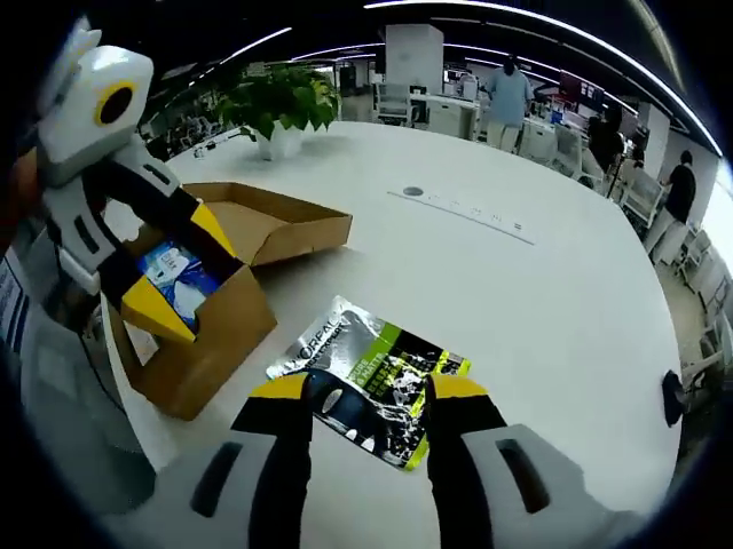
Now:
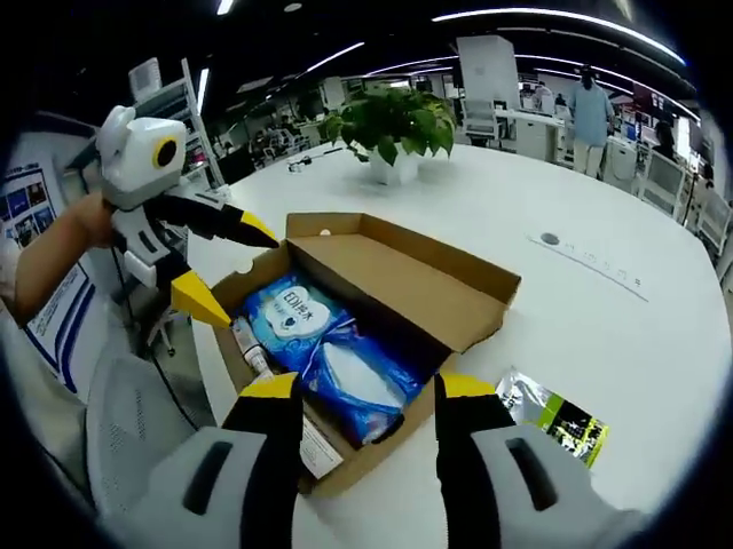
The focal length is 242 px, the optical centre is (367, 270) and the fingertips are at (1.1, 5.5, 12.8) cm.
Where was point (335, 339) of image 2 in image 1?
[183, 278]
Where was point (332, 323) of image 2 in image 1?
[185, 267]
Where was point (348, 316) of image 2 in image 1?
[197, 260]
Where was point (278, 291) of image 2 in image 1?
[159, 254]
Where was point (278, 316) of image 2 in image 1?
[154, 272]
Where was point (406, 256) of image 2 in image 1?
[261, 214]
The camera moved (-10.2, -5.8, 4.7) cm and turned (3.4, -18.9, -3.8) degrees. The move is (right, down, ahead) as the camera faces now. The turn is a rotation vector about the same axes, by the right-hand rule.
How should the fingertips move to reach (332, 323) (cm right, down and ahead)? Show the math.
Match in image 1: (185, 267)
Lens distortion: too large to triangulate
Depth ≈ 26.0 cm
Right of the camera ≈ -3.9 cm
Down from the camera ≈ 5.8 cm
Offset = (right, down, depth) - fingertips = (-3.9, 5.8, 26.0) - (1.1, 5.5, 12.8) = (-5.0, 0.3, 13.2) cm
Between the fingers? no
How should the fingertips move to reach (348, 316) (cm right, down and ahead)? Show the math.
Match in image 1: (197, 260)
Lens distortion: too large to triangulate
Depth ≈ 26.6 cm
Right of the camera = (x - centre x) · depth / focal length = (348 - 367) · 26.6 / 242 = -2.1 cm
Down from the camera = (y - centre y) · depth / focal length = (316 - 270) · 26.6 / 242 = 5.1 cm
Offset = (right, down, depth) - fingertips = (-2.1, 5.1, 26.6) - (1.1, 5.5, 12.8) = (-3.2, -0.4, 13.8) cm
Between the fingers? no
